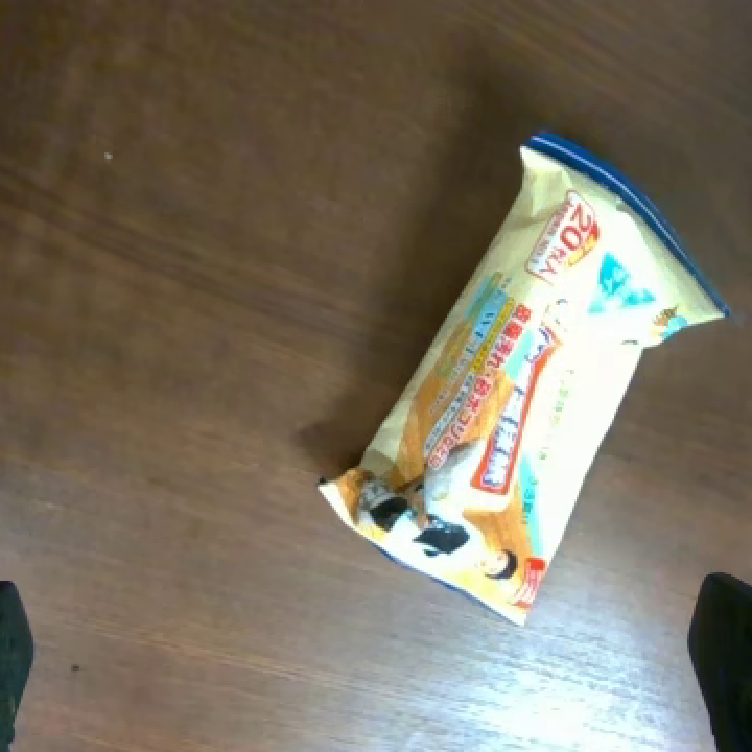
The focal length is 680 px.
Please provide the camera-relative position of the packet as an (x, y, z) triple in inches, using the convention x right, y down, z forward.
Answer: (1.6, 1.8, 11.6)
